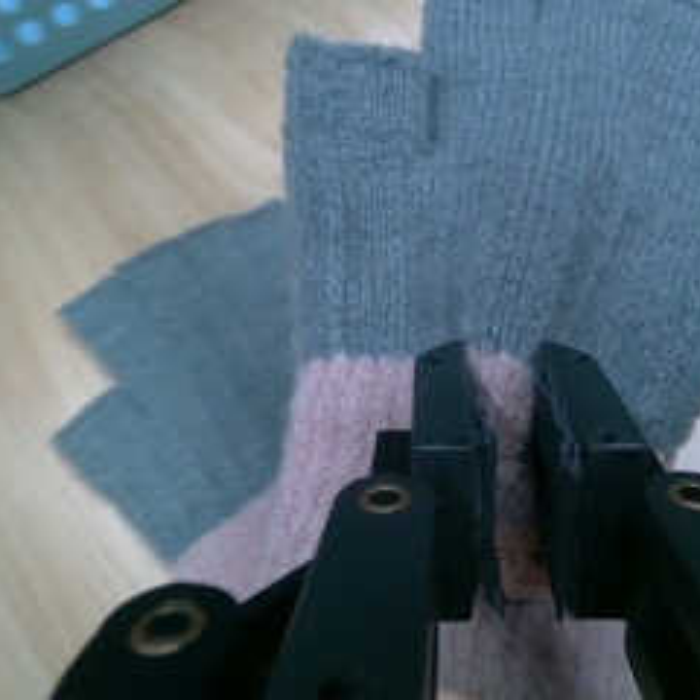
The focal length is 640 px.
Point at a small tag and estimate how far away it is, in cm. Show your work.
Location: (520, 552)
Edge pixels: (517, 529), (527, 598)
Apparent size = sqrt((527 - 517)^2 + (598 - 529)^2) = 70 px
True size: about 1.0 cm
Distance = focal length * true size / apparent size = 640 * 1.0 / 70 = 9.1 cm
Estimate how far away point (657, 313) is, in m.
0.119
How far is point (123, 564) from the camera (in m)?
0.212
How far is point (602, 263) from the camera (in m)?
0.119
